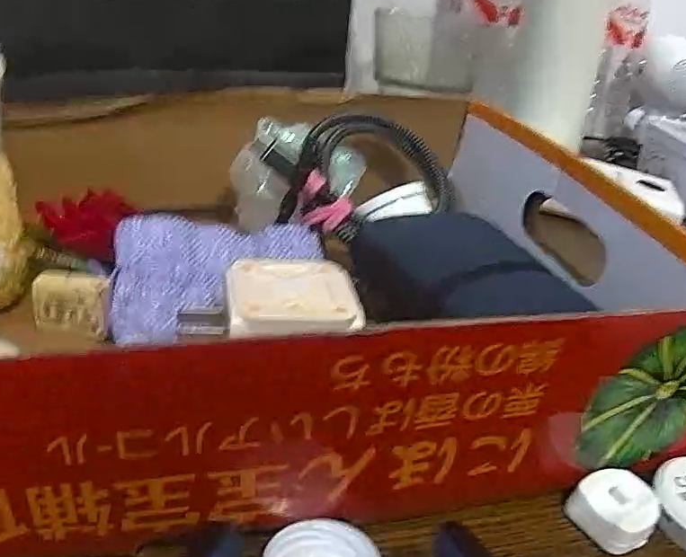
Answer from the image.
[request] Pick the nearer of pixel column 664, row 106 and pixel column 14, row 439.
a: pixel column 14, row 439 b: pixel column 664, row 106
[reply] a
[request] What depth would a depth sensor at the camera report for pixel column 555, row 324?
a: 32.1 cm b: 3.6 cm c: 7.5 cm d: 15.5 cm
[reply] d
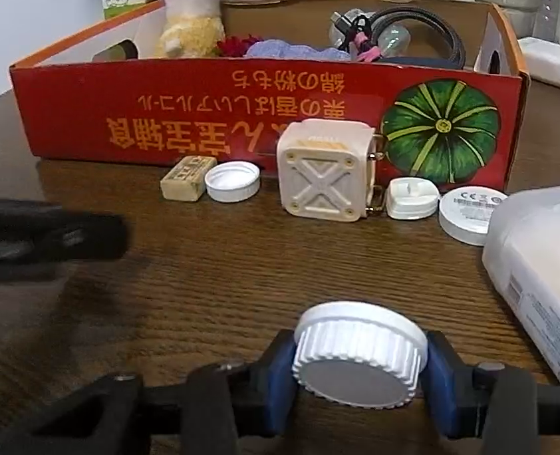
[request] Pick the nearer of pixel column 179, row 87 and pixel column 371, row 8.
a: pixel column 179, row 87 b: pixel column 371, row 8
[reply] a
[request] What depth would a depth sensor at the camera report for pixel column 109, row 277?
a: 38.5 cm b: 22.0 cm
[reply] b
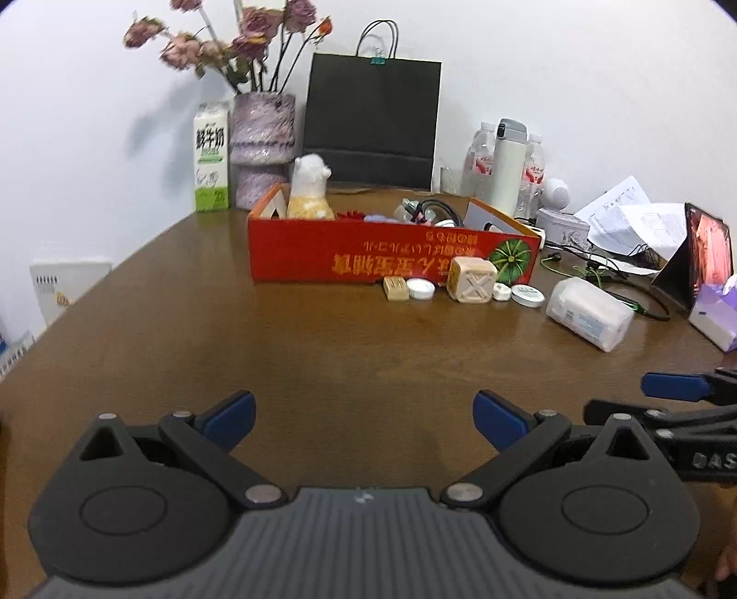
[request] Pick the nearer of pixel column 522, row 220 and pixel column 217, row 167.
a: pixel column 522, row 220 b: pixel column 217, row 167
[reply] b
[request] What depth would a depth sensor at the camera report for pixel column 253, row 480?
a: 6.3 cm b: 22.7 cm c: 11.9 cm d: 3.3 cm
[reply] a
